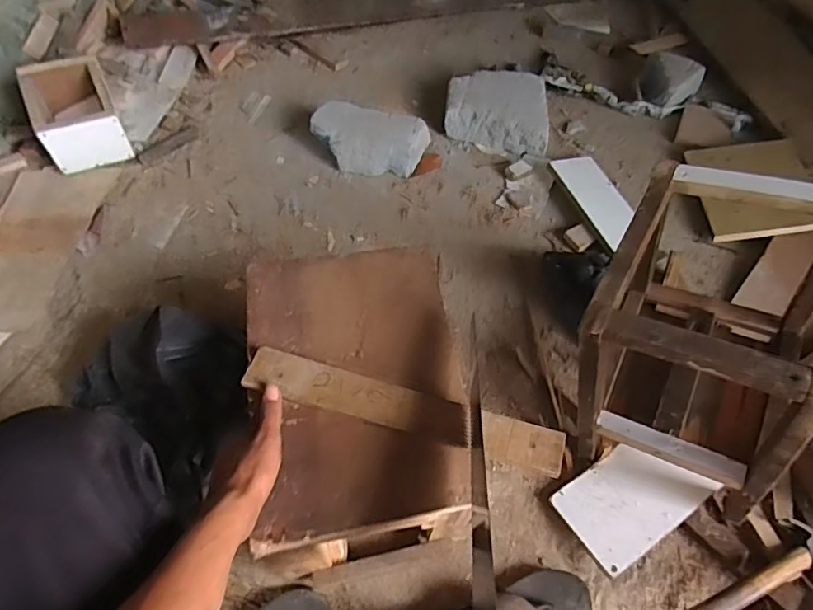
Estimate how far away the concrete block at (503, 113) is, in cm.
111.0
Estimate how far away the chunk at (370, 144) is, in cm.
103.1
